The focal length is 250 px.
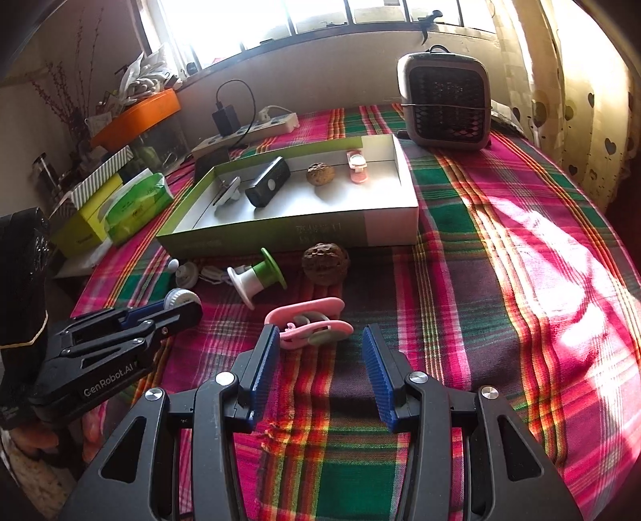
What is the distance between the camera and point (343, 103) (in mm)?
509

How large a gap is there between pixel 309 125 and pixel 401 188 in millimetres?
321

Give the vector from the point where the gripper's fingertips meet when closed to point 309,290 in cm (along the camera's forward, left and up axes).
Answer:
(4.2, 0.7, 2.2)

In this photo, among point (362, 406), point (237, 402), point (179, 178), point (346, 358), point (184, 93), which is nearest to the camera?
point (237, 402)

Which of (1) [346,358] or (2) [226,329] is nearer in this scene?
(1) [346,358]

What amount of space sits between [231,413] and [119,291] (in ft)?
0.920

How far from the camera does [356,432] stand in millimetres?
105

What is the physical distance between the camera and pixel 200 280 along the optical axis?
20.5 cm

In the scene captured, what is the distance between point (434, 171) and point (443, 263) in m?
0.137

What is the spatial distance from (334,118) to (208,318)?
1.511 feet

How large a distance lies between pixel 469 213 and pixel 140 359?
0.840ft

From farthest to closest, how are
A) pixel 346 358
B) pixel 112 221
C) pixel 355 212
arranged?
1. pixel 112 221
2. pixel 355 212
3. pixel 346 358

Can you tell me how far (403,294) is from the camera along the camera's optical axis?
15.2 centimetres

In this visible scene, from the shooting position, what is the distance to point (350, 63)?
426 mm

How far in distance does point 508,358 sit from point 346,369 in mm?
96

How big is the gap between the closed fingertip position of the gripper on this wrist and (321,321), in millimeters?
10

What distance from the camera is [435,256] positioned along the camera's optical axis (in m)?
0.162

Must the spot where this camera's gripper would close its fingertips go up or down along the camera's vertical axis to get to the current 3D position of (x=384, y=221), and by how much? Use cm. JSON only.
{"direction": "up", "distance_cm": 6.9}

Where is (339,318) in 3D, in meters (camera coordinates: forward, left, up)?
(0.152, -0.013, -0.031)

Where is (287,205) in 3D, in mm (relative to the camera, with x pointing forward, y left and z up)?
(246, 33, 65)

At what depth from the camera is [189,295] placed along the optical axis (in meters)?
0.168

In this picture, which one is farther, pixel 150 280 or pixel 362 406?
pixel 150 280

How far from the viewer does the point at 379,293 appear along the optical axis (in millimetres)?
157

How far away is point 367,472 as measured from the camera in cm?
8.9

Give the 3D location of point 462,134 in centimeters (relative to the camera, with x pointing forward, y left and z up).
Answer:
(23.5, -17.9, 16.7)

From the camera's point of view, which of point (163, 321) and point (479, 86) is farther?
point (479, 86)

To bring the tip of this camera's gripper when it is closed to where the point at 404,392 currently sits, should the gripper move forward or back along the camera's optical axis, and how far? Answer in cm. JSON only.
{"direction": "back", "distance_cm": 5.8}
